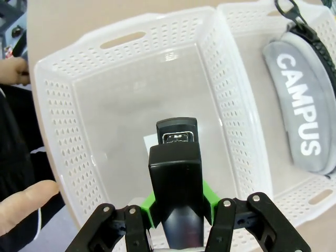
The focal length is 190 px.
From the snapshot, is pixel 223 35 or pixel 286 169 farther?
pixel 286 169

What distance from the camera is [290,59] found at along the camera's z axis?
0.20 meters

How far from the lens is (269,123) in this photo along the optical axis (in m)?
0.26

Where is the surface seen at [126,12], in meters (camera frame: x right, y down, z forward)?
(-0.063, -0.174, 0.242)

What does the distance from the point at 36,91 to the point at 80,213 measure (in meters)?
0.20

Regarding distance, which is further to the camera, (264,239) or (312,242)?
(312,242)

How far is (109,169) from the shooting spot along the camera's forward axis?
24.8cm

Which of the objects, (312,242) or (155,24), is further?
(312,242)

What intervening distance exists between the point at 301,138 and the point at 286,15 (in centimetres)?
17.2

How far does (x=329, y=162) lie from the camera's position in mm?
186

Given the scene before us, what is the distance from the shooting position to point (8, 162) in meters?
0.24

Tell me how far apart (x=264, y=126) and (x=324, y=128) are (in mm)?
91

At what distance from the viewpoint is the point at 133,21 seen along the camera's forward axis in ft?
0.56

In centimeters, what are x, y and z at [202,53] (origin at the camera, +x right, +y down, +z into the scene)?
(4.7, -10.3, 24.5)

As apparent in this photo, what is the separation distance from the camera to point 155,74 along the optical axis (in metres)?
0.25

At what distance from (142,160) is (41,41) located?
252 mm

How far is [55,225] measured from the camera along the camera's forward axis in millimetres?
1171
